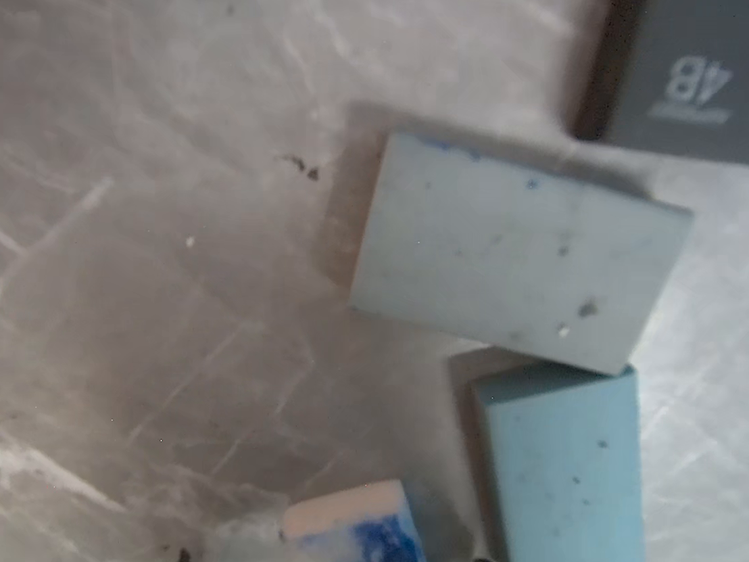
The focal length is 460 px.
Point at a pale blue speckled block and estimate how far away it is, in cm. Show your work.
Pixel: (564, 485)
Opposite edges: (487, 492), (640, 471)
Size in pixels = sqrt((640 - 487)^2 + (492 - 471)^2) = 154 px
True size ≈ 2.6 cm
Depth = focal length * true size / size in pixels = 460 * 2.6 / 154 = 7.8 cm
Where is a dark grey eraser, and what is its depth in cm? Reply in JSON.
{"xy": [719, 50], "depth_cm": 5.6}
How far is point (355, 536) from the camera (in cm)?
8.6
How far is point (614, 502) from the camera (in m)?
0.08
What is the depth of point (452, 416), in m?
0.09
